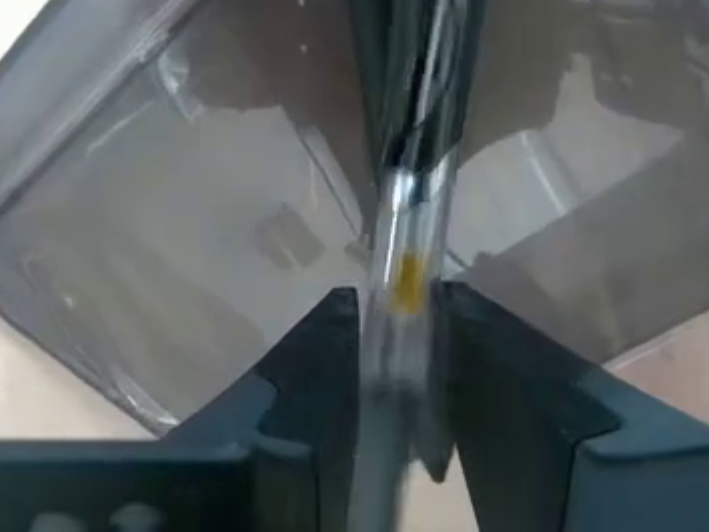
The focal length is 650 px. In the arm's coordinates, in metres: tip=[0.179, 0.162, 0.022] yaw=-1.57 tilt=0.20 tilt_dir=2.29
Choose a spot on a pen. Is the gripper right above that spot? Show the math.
Pen: pixel (393, 243)
Spot straight below the gripper: (394, 313)
Offset right in the picture ≈ -0.001 m
Offset up in the picture ≈ 0.013 m
Picture right, in the arm's axes = (cos(yaw), sin(yaw)) = (cos(-1.57), sin(-1.57)) = (0.001, -1.000)
Picture up, in the arm's axes = (-sin(yaw), cos(yaw)) = (1.000, 0.001)
Move = offset right × picture right + offset up × picture up = -0.001 × (0.001, -1.000) + 0.013 × (1.000, 0.001) = (0.013, 0.001) m
New position = tip + move = (0.179, 0.162) + (0.013, 0.001) = (0.192, 0.163) m
Length of the move = √(0.013² + 0.001²) = 0.013 m
Lined up (within 0.02 m)? 0.013 < 0.02, so yes
